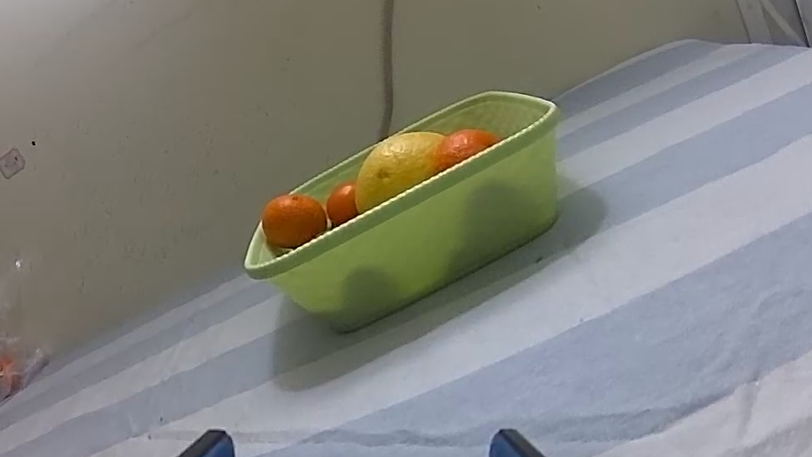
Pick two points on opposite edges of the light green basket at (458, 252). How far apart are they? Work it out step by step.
Physical size ≈ 14.8 cm
Opposite edges: (276, 285), (554, 137)
Apparent size = √((554 − 276)² + (285 − 137)²) = 315 px
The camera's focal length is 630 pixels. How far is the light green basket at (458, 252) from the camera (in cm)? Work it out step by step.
Distance from the camera = focal length × physical size / apparent size = 630 × 14.8 / 315 = 29.6 cm
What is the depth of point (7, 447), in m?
0.455
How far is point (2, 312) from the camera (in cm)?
65.1
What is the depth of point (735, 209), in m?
0.224
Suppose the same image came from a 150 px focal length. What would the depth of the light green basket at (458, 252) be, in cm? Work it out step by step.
Distance from the camera = focal length × physical size / apparent size = 150 × 14.8 / 315 = 7.0 cm
